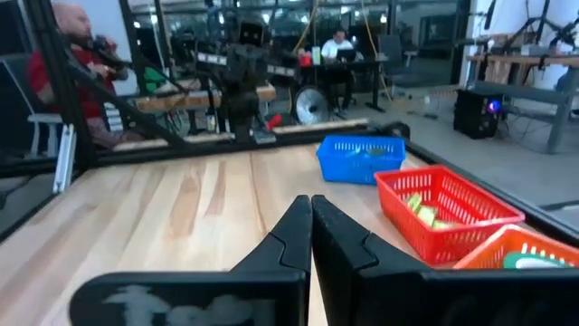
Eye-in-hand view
Compare the depth of the surface at <489, 101> and the surface at <383, 23>; which is closer to the camera?
Answer: The surface at <489, 101>
Can you measure the surface at <347, 57> to the surface at <45, 130> (feet)?
Answer: Approx. 10.2ft
Taking depth into account, what's the distance between the surface at <383, 23> and the surface at <365, 34> (feet)?
Answer: Approx. 1.0ft
What's the depth of the surface at <365, 34> in this frame (feet)?
Answer: Approx. 12.7ft
Need depth of the surface at <347, 57> from the camera. Give it in feet.
Answer: Approx. 12.0ft
Depth of the surface at <45, 130> from the viewer (feet)?
Answer: Approx. 5.4ft
Estimate depth: the surface at <232, 91>. Give it in feet.
Answer: Approx. 2.2ft
